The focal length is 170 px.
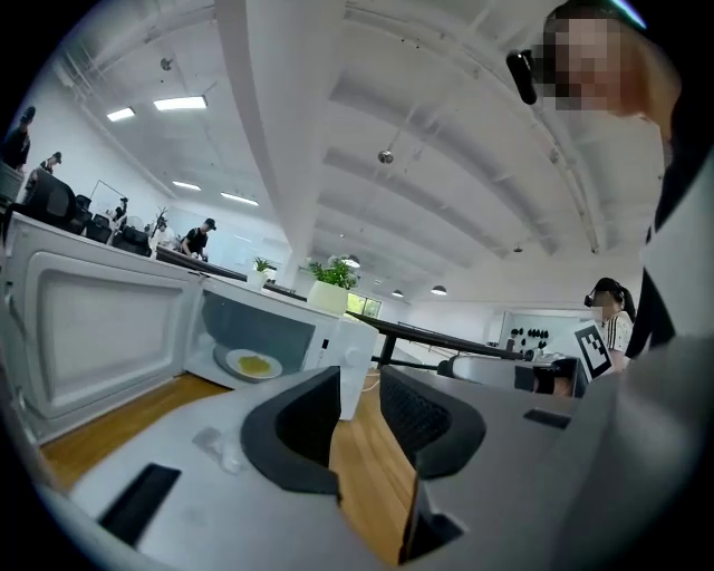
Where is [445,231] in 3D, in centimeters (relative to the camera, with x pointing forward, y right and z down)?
(399.6, 222.9, -141.5)

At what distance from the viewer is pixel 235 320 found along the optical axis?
51.3 centimetres

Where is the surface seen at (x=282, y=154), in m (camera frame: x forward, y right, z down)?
(1.520, -0.864, -1.482)

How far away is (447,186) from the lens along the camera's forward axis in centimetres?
277.4

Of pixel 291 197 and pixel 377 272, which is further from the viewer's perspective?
pixel 377 272

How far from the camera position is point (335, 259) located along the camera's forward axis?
0.533 meters

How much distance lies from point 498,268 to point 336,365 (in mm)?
6223

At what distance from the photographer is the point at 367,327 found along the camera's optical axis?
379mm

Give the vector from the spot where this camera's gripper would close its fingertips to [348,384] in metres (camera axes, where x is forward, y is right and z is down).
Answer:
(0.239, -0.033, 0.169)

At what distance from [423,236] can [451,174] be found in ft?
6.853

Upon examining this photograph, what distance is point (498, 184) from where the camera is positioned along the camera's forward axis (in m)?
2.228

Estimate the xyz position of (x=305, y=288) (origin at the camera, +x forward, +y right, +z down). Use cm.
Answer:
(561.4, -186.4, 8.4)

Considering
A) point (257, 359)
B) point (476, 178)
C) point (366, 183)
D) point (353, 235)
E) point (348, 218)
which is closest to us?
point (257, 359)

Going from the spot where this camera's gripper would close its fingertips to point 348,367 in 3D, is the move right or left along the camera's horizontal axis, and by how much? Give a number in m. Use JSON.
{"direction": "left", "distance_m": 0.033}

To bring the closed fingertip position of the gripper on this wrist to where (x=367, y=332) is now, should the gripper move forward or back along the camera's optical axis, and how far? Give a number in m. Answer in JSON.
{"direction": "forward", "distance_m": 0.266}

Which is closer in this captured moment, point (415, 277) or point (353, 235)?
point (353, 235)

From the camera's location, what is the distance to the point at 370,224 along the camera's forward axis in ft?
14.541

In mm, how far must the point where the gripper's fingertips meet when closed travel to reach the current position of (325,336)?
293

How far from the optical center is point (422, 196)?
3267mm

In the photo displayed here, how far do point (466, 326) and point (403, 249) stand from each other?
3509mm

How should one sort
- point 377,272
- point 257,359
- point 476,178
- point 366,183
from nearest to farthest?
point 257,359
point 476,178
point 366,183
point 377,272

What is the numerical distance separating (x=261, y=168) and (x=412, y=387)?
7.382ft

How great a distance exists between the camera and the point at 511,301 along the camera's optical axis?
4400 mm

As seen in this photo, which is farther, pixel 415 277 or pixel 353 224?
pixel 415 277

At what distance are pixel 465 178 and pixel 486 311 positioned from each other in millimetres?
4806

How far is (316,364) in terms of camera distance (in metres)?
0.369

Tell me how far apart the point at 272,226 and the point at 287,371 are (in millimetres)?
5159
